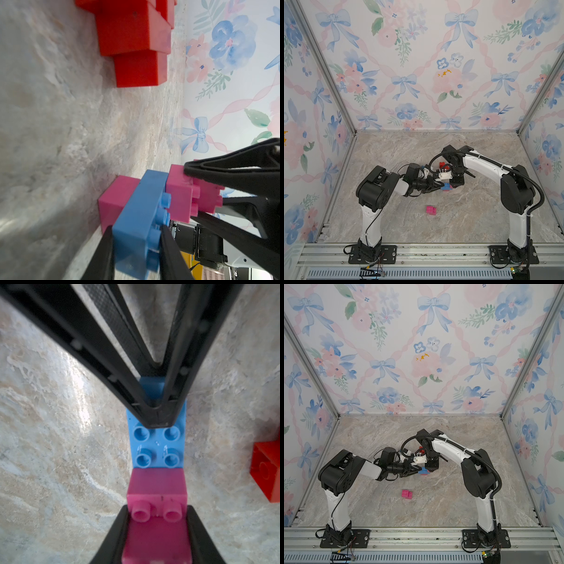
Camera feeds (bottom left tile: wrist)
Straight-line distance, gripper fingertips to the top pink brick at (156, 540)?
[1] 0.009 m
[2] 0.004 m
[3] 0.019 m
3
